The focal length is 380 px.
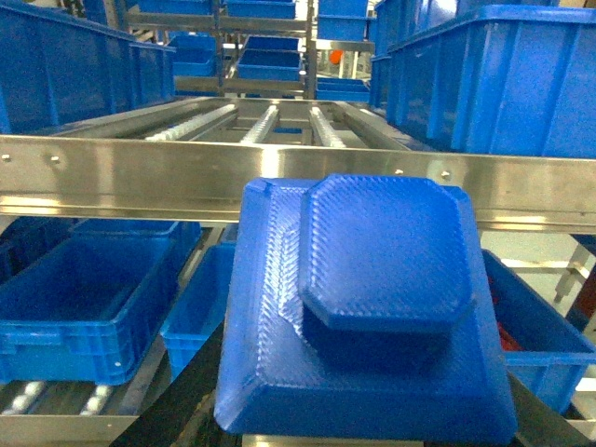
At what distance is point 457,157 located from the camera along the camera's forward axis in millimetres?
448

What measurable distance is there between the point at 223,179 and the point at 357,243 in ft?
1.38

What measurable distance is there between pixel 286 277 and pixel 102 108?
811 mm

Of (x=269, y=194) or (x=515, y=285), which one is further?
(x=515, y=285)

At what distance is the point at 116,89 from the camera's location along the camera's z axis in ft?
2.55

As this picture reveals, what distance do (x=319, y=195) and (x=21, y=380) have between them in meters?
1.01

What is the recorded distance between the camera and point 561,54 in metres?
0.42

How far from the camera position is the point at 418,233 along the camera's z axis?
0.204 ft

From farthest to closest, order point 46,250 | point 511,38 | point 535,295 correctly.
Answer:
1. point 46,250
2. point 535,295
3. point 511,38

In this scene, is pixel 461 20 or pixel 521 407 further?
pixel 461 20

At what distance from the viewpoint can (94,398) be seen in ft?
2.54

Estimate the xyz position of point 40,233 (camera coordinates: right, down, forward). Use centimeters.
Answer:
(-85.1, 0.0, 119.5)

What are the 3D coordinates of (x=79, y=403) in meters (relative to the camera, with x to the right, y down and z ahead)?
(-0.472, 0.355, 0.777)

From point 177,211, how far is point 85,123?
0.23m

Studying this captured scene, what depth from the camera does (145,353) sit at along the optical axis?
2.844 ft

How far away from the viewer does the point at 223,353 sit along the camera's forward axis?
0.201 feet

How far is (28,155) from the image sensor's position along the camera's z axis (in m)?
0.44

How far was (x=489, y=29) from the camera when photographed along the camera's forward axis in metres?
0.41

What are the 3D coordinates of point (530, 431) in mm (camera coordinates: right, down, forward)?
(37, 33, 63)

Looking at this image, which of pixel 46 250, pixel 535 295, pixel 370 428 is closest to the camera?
pixel 370 428

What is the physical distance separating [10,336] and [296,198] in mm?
906

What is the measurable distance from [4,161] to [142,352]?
1.790 feet

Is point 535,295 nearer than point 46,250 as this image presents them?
Yes
